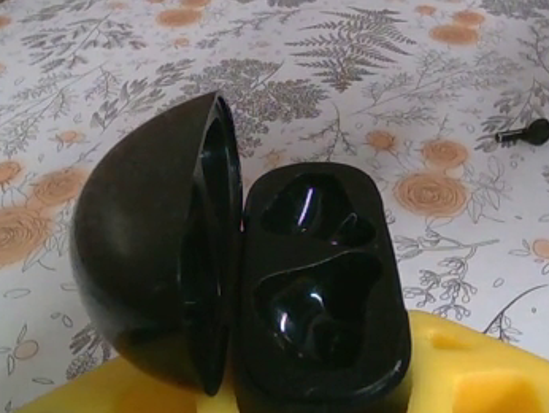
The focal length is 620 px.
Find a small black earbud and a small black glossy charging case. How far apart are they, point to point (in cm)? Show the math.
Small black earbud: pixel (537, 132), depth ≈ 37.0 cm
Small black glossy charging case: pixel (280, 288), depth ≈ 7.6 cm
Offset in the image plane ≈ 14.0 cm
Depth offset = 37.0 - 7.6 = 29.4 cm
Total distance = sqrt(offset in the image plane^2 + depth offset^2) = sqrt(14.0^2 + 29.4^2) = 32.6 cm
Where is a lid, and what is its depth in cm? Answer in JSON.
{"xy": [159, 205], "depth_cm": 6.6}
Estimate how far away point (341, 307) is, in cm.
7.8
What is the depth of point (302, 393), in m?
0.06
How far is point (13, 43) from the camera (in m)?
0.50
